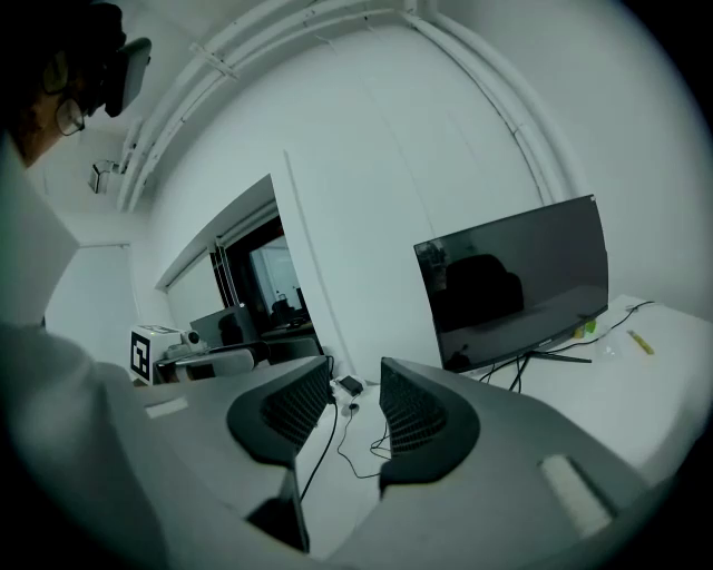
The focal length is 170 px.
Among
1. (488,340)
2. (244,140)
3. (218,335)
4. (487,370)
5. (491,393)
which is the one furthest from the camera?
(244,140)

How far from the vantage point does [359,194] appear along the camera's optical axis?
2.012ft

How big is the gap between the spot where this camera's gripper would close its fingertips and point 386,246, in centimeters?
55.4

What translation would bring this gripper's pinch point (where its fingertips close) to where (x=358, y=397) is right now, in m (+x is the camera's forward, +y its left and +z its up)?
(0.449, -0.012, -0.383)

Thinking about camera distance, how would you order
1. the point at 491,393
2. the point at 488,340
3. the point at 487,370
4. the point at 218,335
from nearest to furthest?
the point at 491,393 → the point at 488,340 → the point at 487,370 → the point at 218,335

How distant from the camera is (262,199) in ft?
2.795

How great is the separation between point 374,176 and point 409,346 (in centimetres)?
68.8

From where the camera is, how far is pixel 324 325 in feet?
2.287

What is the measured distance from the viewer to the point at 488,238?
0.324 metres

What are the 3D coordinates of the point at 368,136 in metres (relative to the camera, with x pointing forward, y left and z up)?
(0.570, -0.047, 0.600)

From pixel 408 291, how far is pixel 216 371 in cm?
59.4

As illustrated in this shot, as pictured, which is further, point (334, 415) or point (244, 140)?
point (244, 140)

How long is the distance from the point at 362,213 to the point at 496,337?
0.593 metres

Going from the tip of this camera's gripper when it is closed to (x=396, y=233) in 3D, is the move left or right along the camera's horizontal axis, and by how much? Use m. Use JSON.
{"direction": "right", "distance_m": 0.152}

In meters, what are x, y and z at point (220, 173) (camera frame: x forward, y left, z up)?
(0.782, 0.866, 0.686)

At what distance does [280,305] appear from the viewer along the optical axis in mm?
1051

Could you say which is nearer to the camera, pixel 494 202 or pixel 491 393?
pixel 491 393

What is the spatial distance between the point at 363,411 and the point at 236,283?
45.96 inches

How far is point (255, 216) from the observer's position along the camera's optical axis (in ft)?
3.065

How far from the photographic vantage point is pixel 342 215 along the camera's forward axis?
2.096ft

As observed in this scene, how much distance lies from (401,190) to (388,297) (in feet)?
1.342

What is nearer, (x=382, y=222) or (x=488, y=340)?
(x=488, y=340)

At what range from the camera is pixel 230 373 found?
0.143m

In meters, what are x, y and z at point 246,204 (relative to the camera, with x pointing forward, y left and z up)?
(0.832, 0.641, 0.450)

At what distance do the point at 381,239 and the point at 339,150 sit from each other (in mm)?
429

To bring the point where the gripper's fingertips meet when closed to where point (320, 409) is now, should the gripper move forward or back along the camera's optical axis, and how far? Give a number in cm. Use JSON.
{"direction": "back", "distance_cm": 1.9}

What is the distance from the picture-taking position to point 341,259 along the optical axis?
66.2 cm
